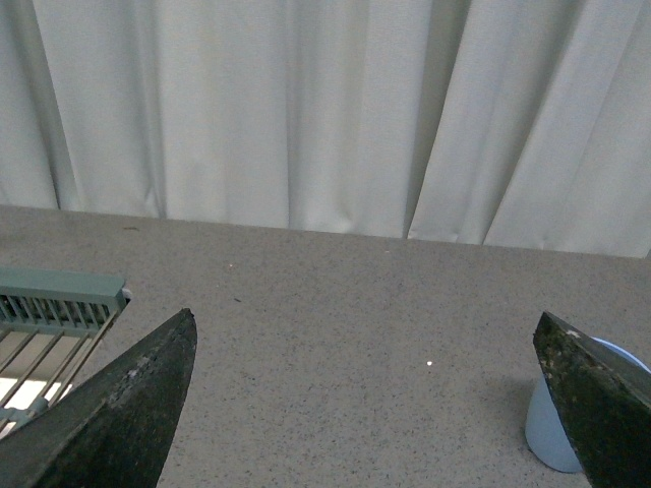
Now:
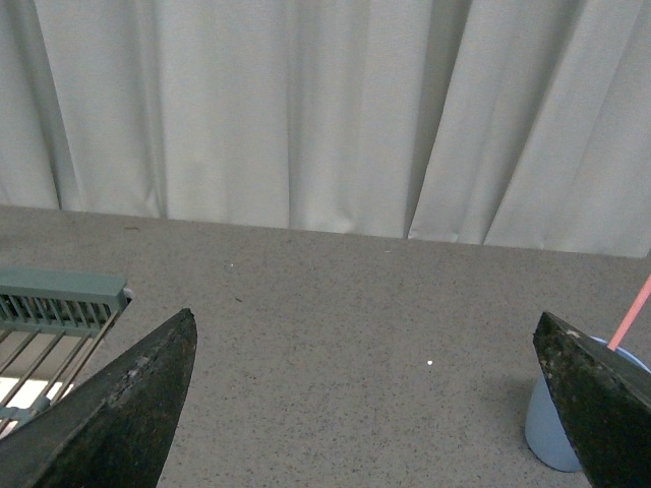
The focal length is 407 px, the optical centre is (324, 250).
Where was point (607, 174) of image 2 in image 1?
[607, 174]
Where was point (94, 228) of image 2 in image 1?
[93, 228]
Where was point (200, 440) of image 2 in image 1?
[199, 441]
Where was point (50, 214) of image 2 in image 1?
[49, 214]
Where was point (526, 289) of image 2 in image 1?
[526, 289]
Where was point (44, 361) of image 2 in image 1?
[42, 361]
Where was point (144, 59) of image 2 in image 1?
[143, 59]
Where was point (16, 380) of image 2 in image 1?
[15, 381]
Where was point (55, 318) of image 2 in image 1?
[53, 319]
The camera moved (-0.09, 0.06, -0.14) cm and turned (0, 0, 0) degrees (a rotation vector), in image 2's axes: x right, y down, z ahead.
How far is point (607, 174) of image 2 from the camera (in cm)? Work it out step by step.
Same point in image 1: (607, 174)
Lens distortion: small
Without the rotation = (607, 174) rotated by (0, 0, 0) degrees = (607, 174)
Shift in x = 607 - 607 = 0 px, too small to triangulate
Depth ≈ 58.5 cm
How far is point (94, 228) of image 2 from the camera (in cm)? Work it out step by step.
Same point in image 1: (93, 228)
Lens distortion: small
Without the rotation = (93, 228) rotated by (0, 0, 0) degrees = (93, 228)
Shift in x = 93 - 94 = -1 px, too small to triangulate
Depth ≈ 63.5 cm
